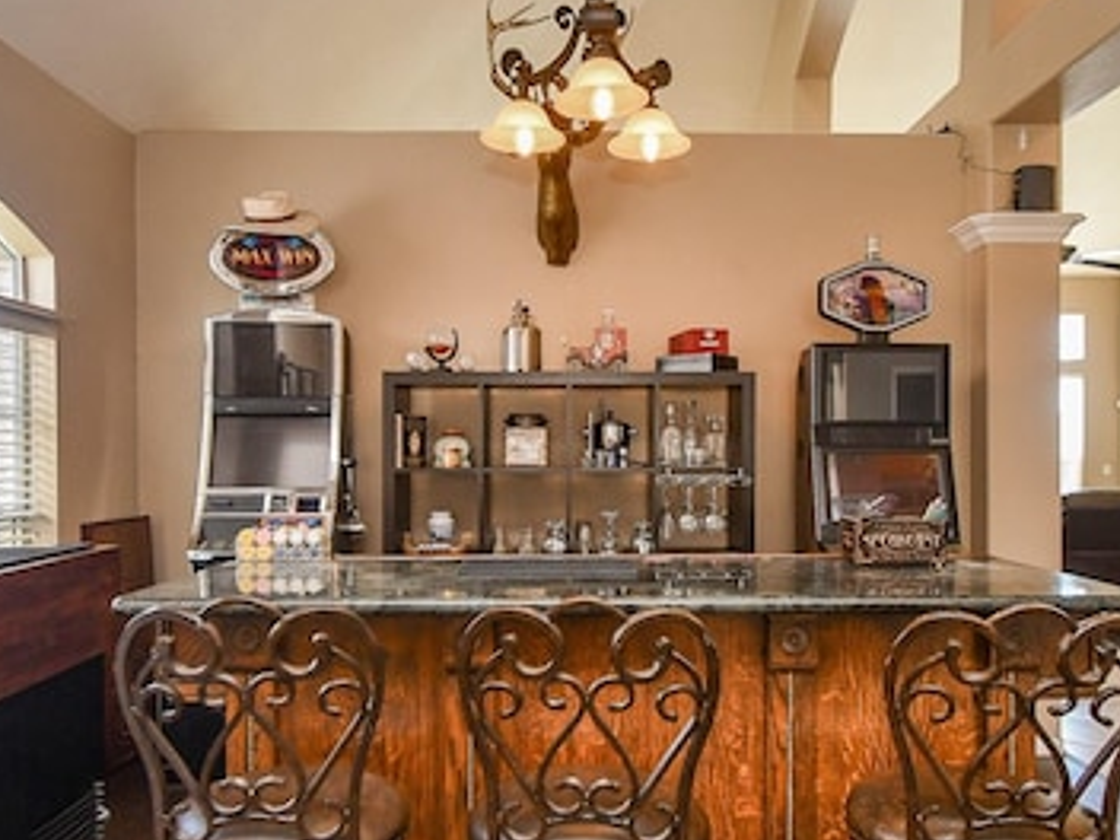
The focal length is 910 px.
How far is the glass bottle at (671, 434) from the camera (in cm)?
418.0
